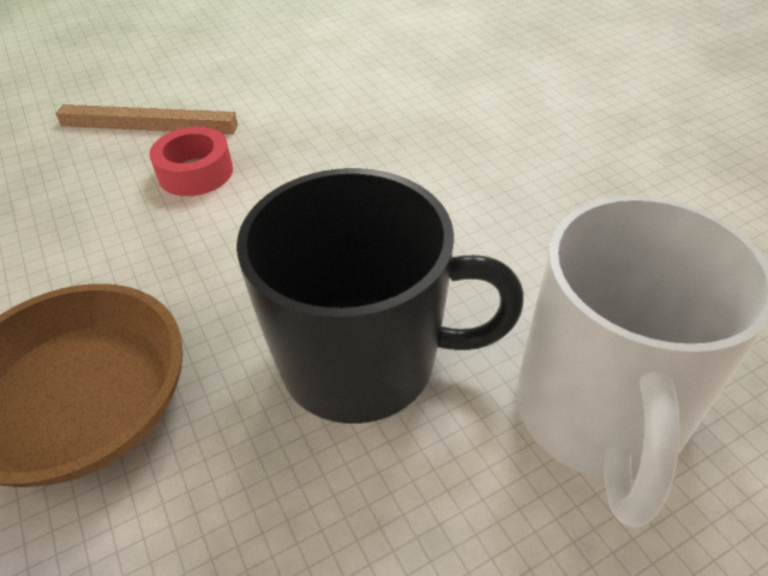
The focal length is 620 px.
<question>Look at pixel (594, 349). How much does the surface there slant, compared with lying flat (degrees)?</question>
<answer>approx. 90 degrees</answer>
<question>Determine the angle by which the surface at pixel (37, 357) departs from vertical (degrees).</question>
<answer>approx. 90 degrees</answer>
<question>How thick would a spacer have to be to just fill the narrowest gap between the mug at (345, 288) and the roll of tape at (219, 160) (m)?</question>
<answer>approx. 0.121 metres</answer>
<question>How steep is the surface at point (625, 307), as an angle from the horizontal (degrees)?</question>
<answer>approx. 90 degrees</answer>
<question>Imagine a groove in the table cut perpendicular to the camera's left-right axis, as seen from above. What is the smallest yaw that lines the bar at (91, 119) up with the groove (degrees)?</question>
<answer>approx. 82 degrees</answer>
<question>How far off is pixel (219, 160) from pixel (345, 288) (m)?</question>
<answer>approx. 0.132 metres</answer>
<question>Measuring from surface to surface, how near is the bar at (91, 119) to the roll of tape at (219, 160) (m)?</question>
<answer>approx. 0.021 metres</answer>
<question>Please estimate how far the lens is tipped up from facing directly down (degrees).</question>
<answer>approx. 43 degrees</answer>
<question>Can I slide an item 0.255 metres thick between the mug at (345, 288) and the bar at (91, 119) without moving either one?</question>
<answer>no</answer>
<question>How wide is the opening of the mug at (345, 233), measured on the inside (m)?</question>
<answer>approx. 0.077 metres</answer>
